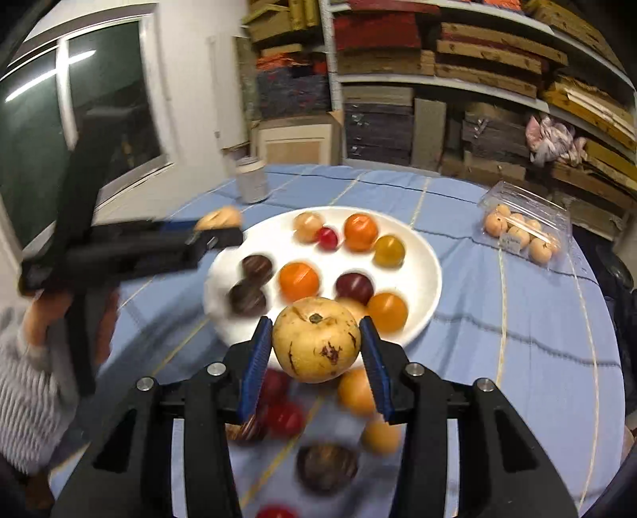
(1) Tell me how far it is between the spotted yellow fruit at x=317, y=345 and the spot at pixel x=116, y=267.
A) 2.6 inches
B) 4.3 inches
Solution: B)
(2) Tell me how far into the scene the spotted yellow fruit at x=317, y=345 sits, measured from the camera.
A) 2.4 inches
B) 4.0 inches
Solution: B)
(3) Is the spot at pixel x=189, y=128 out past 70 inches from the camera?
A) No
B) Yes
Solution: A)
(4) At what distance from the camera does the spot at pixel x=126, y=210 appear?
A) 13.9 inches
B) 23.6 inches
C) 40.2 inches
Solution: C)
